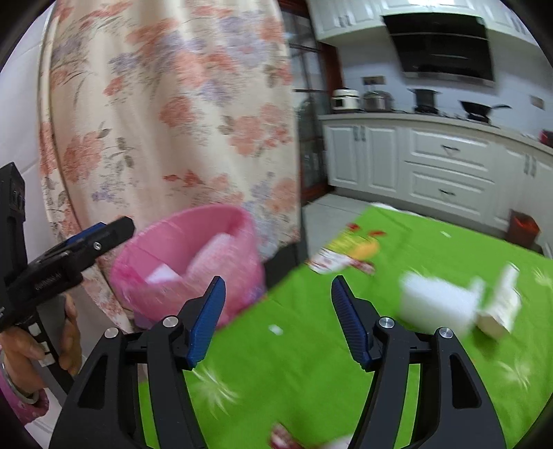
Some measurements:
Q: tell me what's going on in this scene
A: a gripper is reaching over a green table with a pink tub and some crumpled white bits on it. a hand is holding a black camera at the left edge, and there's a floral curtain behind the tub. further back is a kitchen with white cabinets and some cookware on the counter.
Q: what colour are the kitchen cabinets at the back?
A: white
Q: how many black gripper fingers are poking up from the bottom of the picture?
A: there are two black gripper fingers.
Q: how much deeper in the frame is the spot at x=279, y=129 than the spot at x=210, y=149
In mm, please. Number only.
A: 144
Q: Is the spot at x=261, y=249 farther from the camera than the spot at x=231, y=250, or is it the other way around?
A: spot at x=261, y=249
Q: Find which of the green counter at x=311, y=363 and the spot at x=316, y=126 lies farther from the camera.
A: spot at x=316, y=126
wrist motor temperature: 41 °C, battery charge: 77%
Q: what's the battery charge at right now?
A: the battery charge is at 77%.
